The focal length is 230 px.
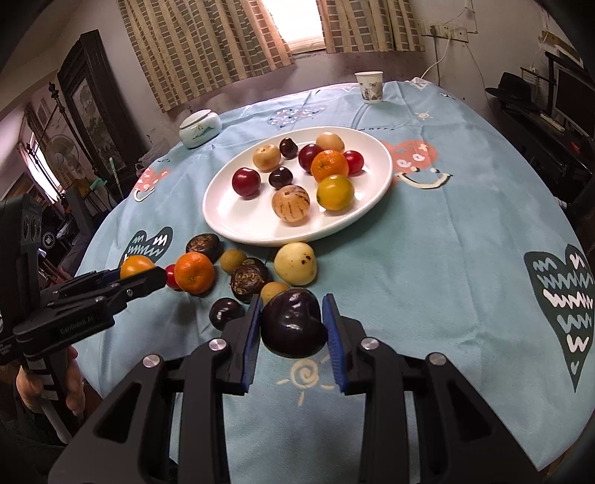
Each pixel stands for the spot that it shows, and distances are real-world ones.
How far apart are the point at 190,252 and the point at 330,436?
21.7cm

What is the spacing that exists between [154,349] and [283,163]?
32.3cm

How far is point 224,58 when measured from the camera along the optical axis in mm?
853

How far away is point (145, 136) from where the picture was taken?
4.496 feet

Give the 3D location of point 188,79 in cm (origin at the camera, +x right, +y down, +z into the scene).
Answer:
(-61.4, -95.3, 96.8)

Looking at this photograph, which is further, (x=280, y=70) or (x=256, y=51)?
(x=280, y=70)

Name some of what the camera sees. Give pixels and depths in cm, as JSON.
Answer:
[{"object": "dark purple fruit", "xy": [293, 321], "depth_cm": 10.4}, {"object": "tangerine", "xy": [194, 273], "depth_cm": 21.5}, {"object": "pale yellow fruit", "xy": [296, 263], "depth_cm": 19.0}]

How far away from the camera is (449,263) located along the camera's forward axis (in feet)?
0.57

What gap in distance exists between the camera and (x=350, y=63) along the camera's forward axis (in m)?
0.87

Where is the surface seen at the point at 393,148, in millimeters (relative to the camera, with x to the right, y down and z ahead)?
(155, -148, 312)

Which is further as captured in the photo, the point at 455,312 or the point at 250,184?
the point at 250,184

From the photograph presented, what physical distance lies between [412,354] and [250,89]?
4.524 ft

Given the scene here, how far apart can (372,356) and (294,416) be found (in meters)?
0.11

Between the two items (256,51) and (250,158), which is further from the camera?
(256,51)

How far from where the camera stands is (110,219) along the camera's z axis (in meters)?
0.45

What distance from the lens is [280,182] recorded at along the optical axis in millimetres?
293

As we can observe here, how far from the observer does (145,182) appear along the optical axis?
519 mm

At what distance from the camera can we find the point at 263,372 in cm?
16.2
